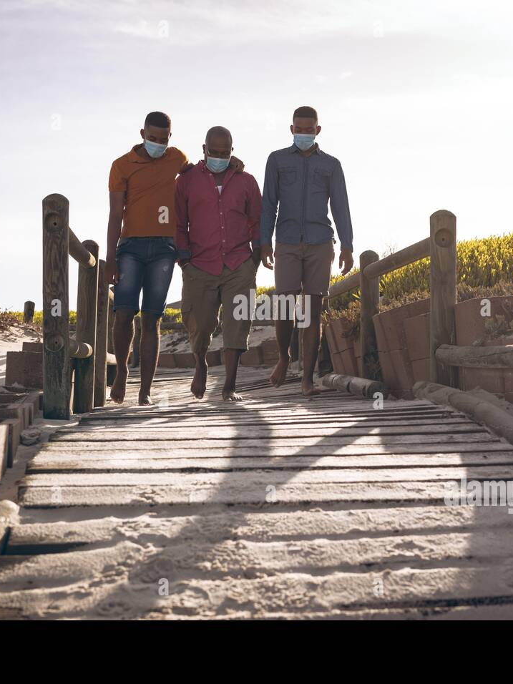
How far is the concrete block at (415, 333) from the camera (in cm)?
599.2
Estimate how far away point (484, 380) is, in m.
4.781
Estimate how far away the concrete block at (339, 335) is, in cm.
830.5
